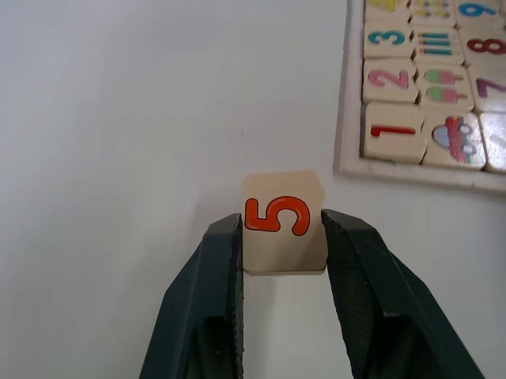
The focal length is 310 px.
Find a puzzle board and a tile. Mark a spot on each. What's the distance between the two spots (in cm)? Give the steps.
Puzzle board: pixel (422, 110), depth ≈ 15.9 cm
Tile: pixel (394, 138), depth ≈ 15.2 cm
Difference across the image ≈ 2.4 cm
Depth difference = 15.9 − 15.2 = 0.7 cm
Distance = √(difference across the image² + depth difference²) = √(2.4² + 0.7²) = 2.5 cm
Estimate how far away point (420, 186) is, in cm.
14.1
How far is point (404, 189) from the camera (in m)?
0.14
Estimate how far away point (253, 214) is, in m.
0.10
